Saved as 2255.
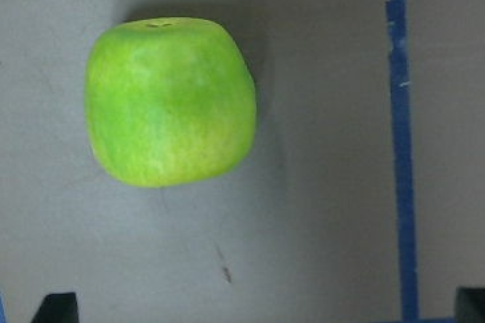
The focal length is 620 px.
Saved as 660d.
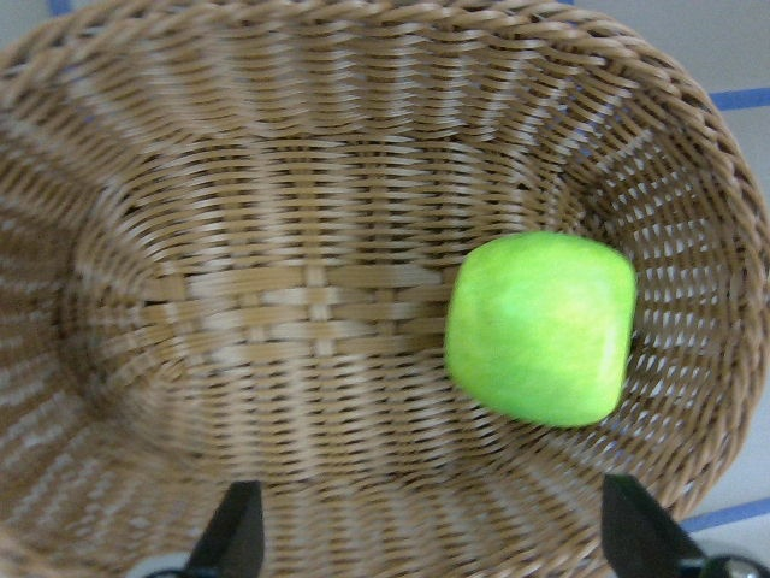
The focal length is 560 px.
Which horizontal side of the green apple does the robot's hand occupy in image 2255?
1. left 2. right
2
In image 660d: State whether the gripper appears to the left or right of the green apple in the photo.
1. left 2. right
1
